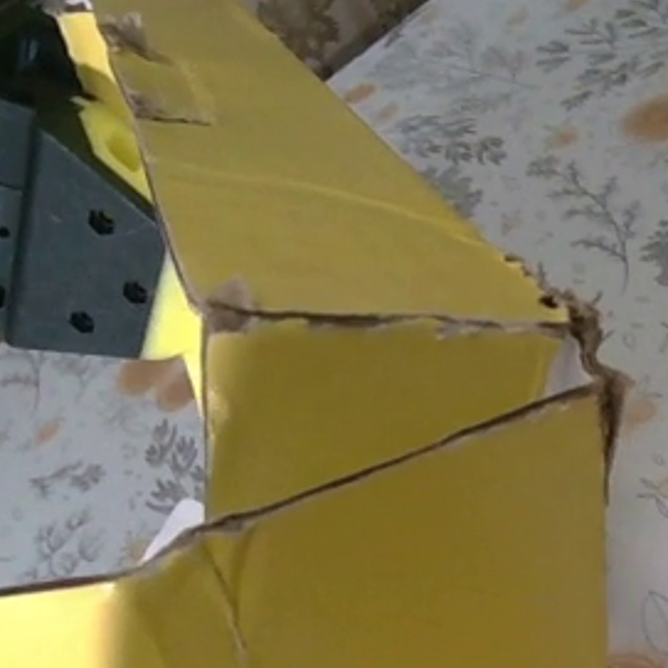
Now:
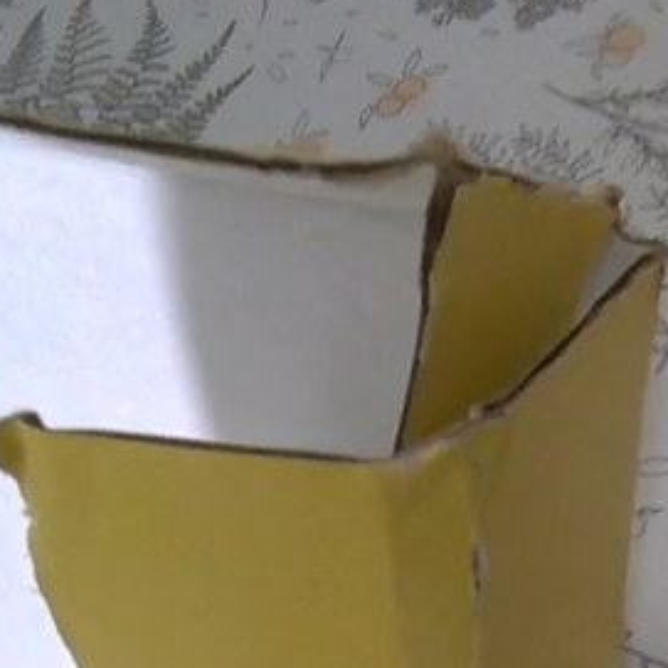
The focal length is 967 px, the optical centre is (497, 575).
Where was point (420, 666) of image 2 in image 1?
moved
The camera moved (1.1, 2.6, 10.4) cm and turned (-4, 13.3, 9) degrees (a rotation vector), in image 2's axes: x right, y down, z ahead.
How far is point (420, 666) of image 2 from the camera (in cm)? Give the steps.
In image 1: it moved, so can't triangulate
Depth by eye ≈ 7.0 cm
